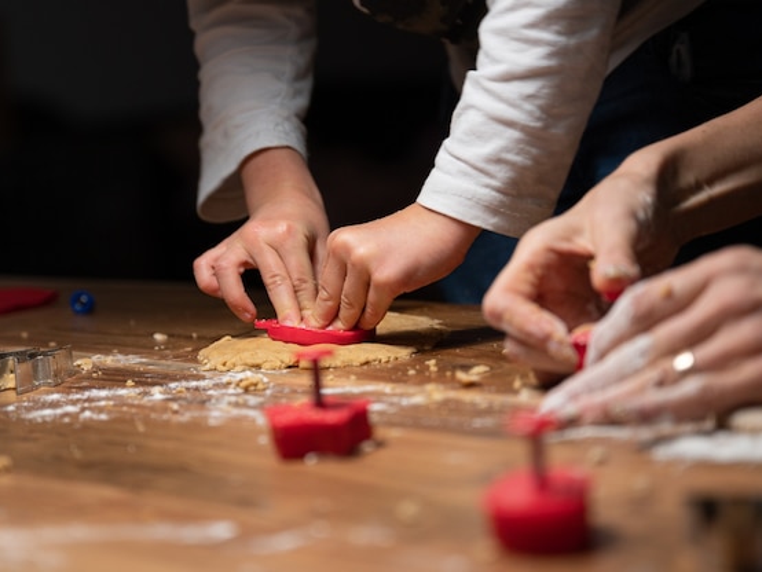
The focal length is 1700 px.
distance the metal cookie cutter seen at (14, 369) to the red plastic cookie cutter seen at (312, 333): 190 mm
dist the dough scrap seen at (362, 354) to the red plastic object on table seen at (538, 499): 339 mm
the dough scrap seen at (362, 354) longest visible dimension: 159 mm
